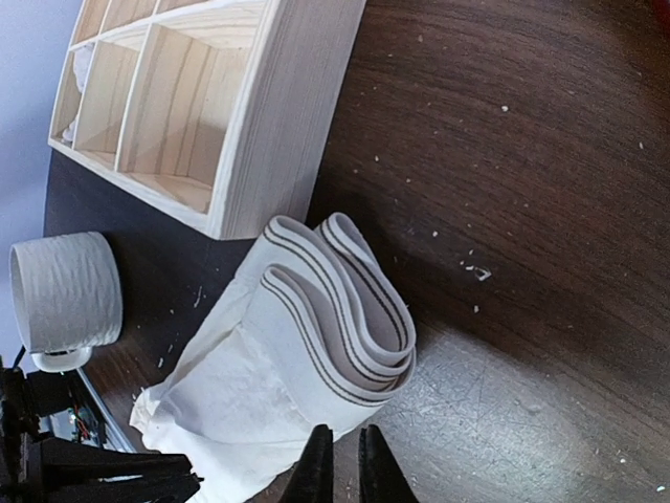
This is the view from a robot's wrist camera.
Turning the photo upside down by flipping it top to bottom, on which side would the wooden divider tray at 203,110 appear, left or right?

left

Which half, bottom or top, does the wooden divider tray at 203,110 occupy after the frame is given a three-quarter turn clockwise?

bottom

